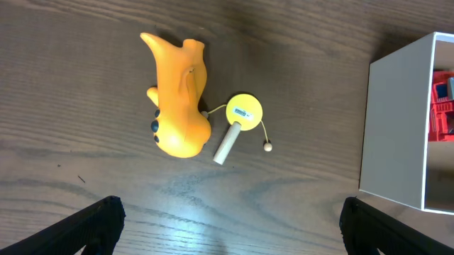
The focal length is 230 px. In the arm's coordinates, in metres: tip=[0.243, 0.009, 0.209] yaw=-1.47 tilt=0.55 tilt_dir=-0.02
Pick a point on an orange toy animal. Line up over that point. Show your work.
Orange toy animal: pixel (180, 126)
Where the gripper would land: (215, 167)
Gap right in the picture ≈ -0.039 m
Gap up in the picture ≈ 0.049 m
Picture right, in the arm's axes = (cos(yaw), sin(yaw)) = (cos(-1.47), sin(-1.47)) = (0.101, -0.995)
Picture up, in the arm's axes = (-sin(yaw), cos(yaw)) = (0.995, 0.101)
Move = gap right * picture right + gap up * picture up = -0.039 * (0.101, -0.995) + 0.049 * (0.995, 0.101) = (0.045, 0.044) m
New position = tip + move = (0.243, 0.009) + (0.045, 0.044) = (0.288, 0.053) m
Length of the move = sqrt(0.045^2 + 0.044^2) = 0.063 m
Already lined up (within 0.02 m)? 0.063 >= 0.02, so no
